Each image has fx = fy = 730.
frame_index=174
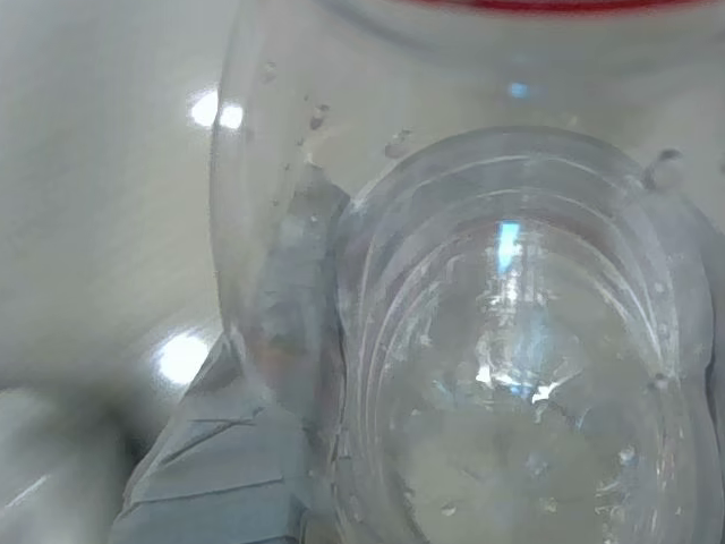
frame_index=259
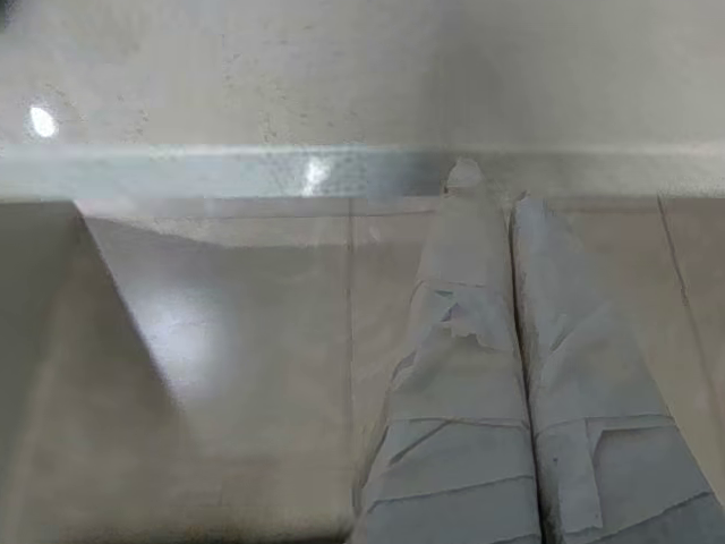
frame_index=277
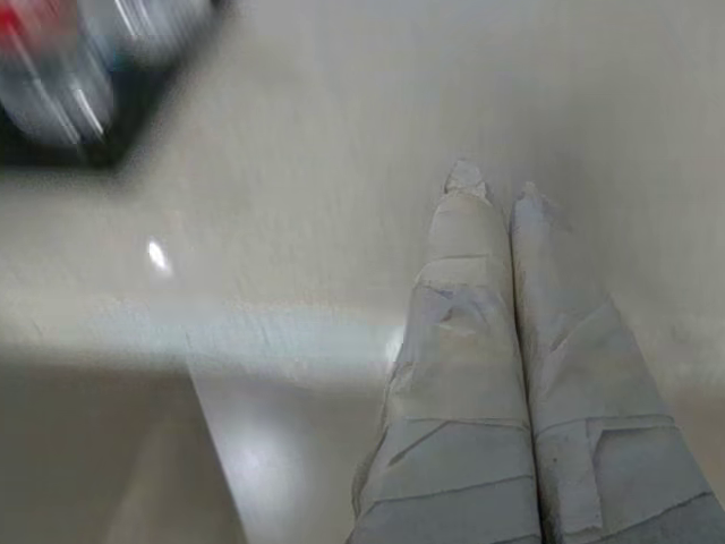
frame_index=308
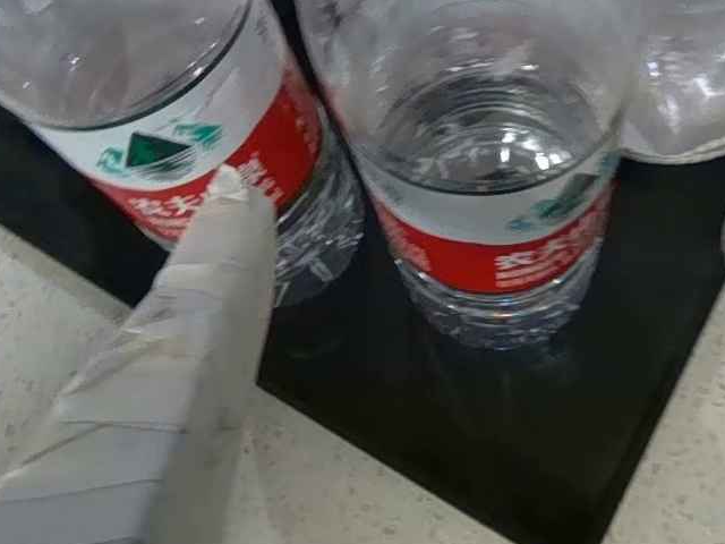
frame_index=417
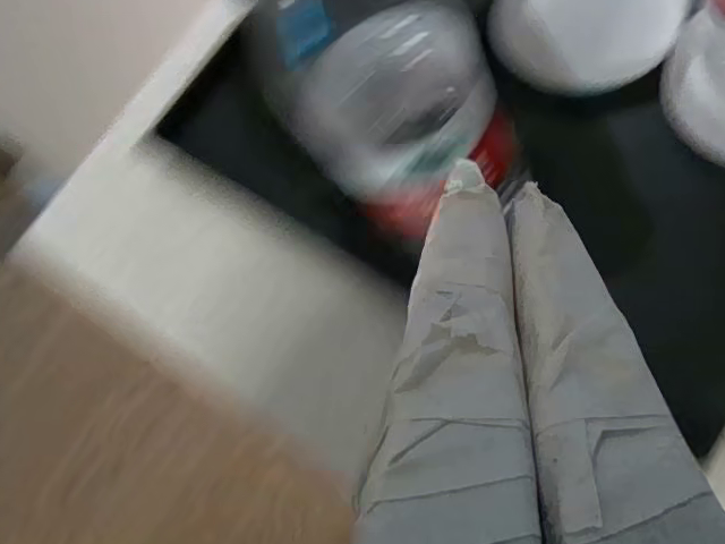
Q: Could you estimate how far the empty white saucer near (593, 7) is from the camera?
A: Its depth is about 38.3 centimetres.
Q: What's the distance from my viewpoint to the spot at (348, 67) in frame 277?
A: The camera is 47.9 centimetres from the spot at (348, 67) in frame 277.
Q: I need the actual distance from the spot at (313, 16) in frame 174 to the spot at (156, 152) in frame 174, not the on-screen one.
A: About 8.4 centimetres apart.
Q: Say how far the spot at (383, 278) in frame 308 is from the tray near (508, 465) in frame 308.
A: Estimated: 7.8 centimetres.
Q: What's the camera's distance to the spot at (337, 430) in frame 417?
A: Somewhere near 34.9 centimetres.
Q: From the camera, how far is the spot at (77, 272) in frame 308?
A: Maybe 28.7 centimetres.
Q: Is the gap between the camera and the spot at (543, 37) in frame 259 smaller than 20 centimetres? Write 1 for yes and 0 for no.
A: 0
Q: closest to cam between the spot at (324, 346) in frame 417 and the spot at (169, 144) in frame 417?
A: The spot at (324, 346) in frame 417 is closest.
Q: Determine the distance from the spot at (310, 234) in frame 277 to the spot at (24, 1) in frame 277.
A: Around 22.8 centimetres.
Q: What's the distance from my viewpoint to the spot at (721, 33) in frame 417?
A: 30.0 centimetres from the camera.
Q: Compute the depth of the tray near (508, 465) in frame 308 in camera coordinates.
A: I'd estimate 23.1 centimetres.
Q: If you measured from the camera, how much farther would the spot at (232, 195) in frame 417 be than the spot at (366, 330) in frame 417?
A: Looks like 6.4 centimetres.
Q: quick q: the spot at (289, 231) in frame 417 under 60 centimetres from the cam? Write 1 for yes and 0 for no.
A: 1
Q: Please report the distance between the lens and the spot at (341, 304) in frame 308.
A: About 26.3 centimetres from the camera.
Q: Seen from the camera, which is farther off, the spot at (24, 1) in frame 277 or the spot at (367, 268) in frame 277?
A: The spot at (24, 1) in frame 277 sits farther back.
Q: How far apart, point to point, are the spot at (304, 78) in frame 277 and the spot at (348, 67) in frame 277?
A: 3.0 centimetres or so.
